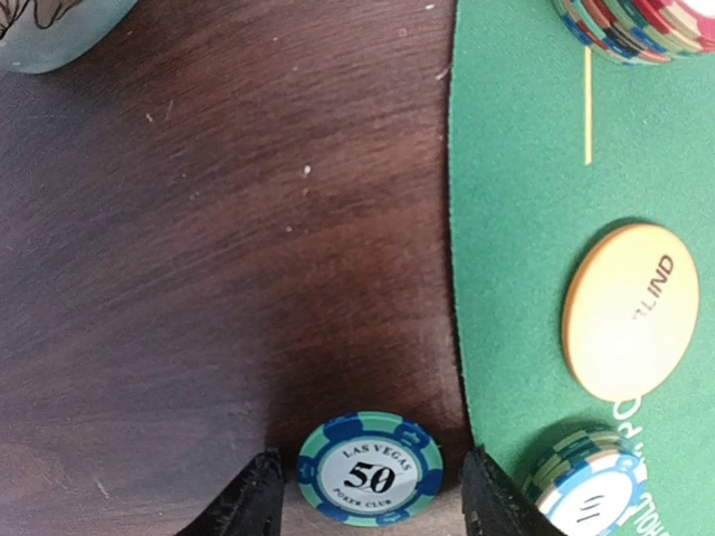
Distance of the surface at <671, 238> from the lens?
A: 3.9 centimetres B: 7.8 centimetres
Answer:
B
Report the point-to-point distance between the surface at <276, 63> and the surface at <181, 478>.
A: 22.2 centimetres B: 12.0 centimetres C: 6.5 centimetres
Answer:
B
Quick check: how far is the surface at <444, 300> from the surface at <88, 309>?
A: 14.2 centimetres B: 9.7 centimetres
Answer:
B
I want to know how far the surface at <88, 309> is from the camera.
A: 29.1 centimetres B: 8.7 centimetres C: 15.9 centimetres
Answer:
B
